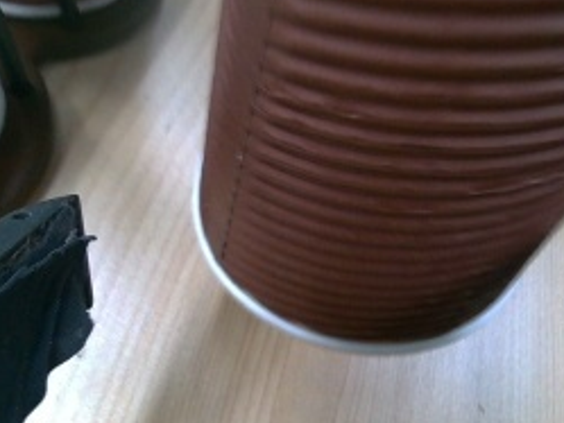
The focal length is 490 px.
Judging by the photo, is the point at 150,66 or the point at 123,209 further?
the point at 150,66

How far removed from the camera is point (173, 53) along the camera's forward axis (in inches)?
8.59

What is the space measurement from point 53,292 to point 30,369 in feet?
0.036

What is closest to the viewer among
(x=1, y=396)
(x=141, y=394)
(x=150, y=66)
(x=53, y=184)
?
(x=1, y=396)

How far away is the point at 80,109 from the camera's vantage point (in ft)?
0.642

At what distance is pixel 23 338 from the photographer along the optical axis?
0.067 meters

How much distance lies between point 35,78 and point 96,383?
115 mm

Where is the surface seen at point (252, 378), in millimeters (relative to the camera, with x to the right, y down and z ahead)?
(-10, 56, 164)

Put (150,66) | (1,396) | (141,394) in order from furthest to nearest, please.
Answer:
(150,66), (141,394), (1,396)

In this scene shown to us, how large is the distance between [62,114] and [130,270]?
7.2cm

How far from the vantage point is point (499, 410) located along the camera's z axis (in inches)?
6.98

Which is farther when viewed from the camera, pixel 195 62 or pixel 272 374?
pixel 195 62

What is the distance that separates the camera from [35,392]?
7.1 cm

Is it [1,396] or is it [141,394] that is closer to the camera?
[1,396]

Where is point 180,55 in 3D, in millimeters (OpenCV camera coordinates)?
(-46, -70, 219)

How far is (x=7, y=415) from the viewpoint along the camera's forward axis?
65 millimetres

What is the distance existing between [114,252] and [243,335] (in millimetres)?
54

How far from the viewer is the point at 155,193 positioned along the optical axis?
0.611 ft

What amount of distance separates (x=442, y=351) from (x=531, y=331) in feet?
0.134

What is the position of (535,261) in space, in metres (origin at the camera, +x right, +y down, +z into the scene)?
(0.109, 0.021, 0.211)

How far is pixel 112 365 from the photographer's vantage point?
156mm

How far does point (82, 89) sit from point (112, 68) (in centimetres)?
1.6

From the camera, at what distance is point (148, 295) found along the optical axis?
0.554 feet
